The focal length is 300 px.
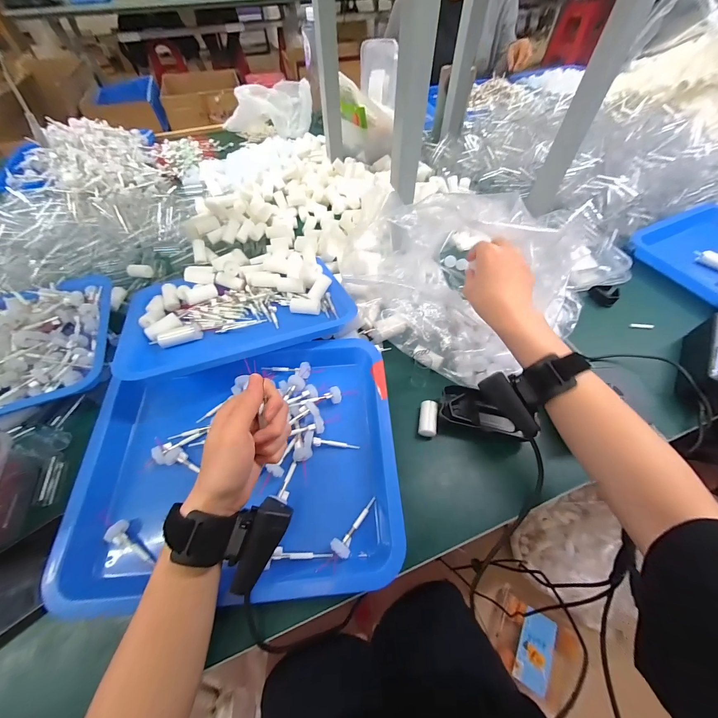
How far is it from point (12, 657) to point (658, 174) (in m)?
1.163

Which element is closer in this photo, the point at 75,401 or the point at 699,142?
the point at 75,401

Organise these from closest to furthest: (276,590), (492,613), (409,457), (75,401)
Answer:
(276,590)
(409,457)
(75,401)
(492,613)

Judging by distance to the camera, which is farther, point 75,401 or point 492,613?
point 492,613

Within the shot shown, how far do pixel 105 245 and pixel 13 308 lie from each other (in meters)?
0.203

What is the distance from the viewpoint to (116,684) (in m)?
0.210

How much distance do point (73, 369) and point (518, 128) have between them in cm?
92.5

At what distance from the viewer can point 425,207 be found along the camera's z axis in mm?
360

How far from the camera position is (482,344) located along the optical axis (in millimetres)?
438

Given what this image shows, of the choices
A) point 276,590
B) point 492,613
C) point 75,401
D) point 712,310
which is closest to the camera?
point 276,590

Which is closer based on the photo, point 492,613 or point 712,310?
point 712,310

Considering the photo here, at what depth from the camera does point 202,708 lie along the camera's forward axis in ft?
1.920

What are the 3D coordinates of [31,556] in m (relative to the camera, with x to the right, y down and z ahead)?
(-0.333, 0.201, 0.308)

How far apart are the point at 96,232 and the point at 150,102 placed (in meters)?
1.866

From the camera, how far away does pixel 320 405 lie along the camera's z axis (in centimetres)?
37.4

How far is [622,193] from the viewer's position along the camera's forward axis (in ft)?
1.879

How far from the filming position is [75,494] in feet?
1.005

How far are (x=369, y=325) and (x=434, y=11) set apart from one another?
0.347 m

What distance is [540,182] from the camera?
575 mm

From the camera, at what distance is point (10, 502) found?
0.335 m

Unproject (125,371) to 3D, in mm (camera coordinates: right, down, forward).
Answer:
(-253, 13, 328)

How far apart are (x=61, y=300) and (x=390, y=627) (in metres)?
0.692

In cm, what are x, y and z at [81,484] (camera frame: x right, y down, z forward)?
(-28.5, 12.9, 31.2)
